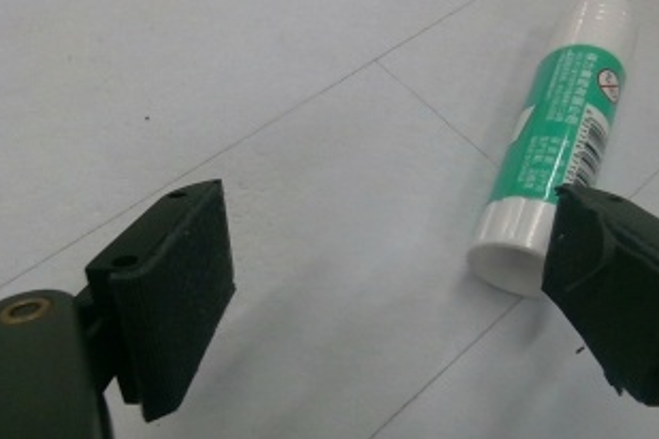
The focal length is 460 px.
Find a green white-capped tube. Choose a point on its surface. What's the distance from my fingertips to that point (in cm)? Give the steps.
Where the fingertips would meet: at (378, 235), depth ≈ 10.8 cm
Green white-capped tube: at (555, 154), depth ≈ 11.4 cm
Ahead = object depth − fingertip depth = 11.4 − 10.8 = 0.6 cm
Right of the fingertips ≈ 4.4 cm
Down from the fingertips ≈ -2.0 cm
Straight-line distance = √(ahead² + right² + down²) = √(0.6² + 4.4² + (-2.0)²) = 4.9 cm
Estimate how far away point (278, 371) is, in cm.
11.5
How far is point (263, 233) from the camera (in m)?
0.131
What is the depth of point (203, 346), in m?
0.088
